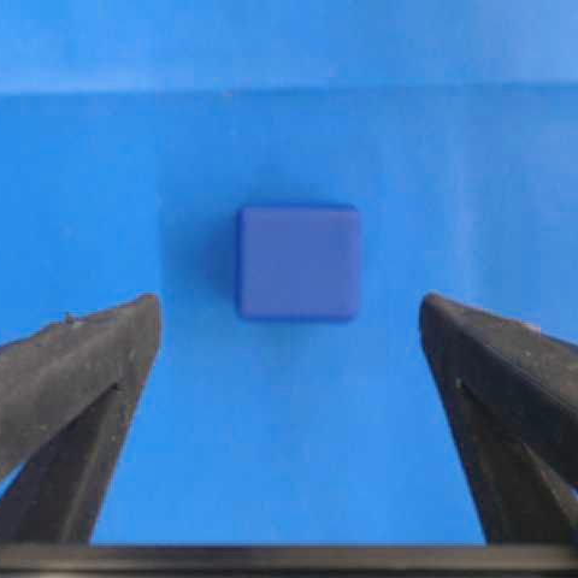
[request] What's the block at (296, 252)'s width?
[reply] Approx. 3.9cm.
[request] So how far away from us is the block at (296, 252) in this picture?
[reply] Approx. 24.5cm.
